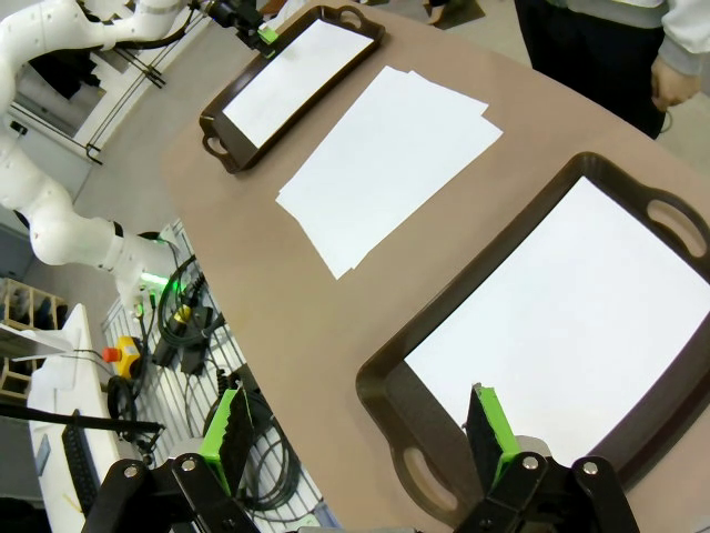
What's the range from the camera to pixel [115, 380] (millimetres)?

I'd estimate 865 mm.

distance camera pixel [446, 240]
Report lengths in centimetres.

Maybe 47.2 cm.

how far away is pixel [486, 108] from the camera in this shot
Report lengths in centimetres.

Approximately 50.4 cm.

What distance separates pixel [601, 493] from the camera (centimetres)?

Depth: 7.3 cm.

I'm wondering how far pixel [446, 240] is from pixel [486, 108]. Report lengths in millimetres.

About 206 mm.

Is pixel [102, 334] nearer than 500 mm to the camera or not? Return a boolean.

false

